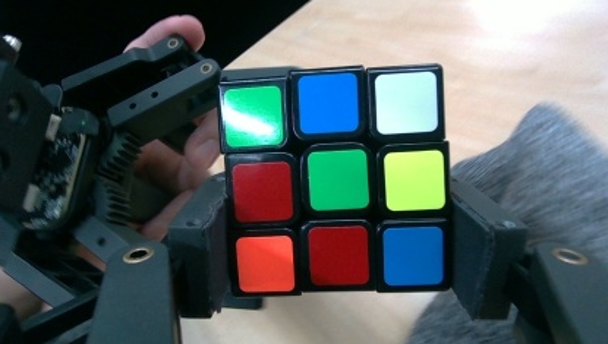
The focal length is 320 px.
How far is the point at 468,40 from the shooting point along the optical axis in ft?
1.043

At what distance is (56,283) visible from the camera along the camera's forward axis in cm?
10.7

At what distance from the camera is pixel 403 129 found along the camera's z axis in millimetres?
78

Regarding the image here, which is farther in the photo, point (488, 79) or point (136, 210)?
point (488, 79)

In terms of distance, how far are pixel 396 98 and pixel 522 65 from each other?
0.266 meters

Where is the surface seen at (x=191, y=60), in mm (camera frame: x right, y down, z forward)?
(-51, -50, 144)

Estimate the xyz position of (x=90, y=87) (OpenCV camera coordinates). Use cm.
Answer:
(-9.0, -3.6, 13.3)

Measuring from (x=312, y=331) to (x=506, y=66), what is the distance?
26.9 centimetres

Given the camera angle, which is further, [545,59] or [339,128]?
[545,59]

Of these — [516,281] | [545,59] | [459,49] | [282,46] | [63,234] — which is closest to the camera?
[516,281]

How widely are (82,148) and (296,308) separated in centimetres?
15.4

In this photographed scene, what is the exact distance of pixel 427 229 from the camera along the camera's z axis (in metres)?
0.078

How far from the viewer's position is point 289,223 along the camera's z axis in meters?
0.081

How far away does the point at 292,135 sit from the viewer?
0.259 feet

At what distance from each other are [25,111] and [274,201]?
0.089 metres

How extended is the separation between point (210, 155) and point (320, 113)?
0.298 feet

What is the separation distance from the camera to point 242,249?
0.259 feet

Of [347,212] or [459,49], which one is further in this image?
[459,49]

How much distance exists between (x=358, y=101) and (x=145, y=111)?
0.306 ft

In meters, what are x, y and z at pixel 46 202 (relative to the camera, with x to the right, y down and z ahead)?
(-0.091, 0.011, 0.112)

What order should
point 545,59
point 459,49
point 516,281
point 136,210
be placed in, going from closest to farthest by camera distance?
point 516,281 → point 136,210 → point 545,59 → point 459,49

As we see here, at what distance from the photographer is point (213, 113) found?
154 millimetres

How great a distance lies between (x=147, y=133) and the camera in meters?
0.137
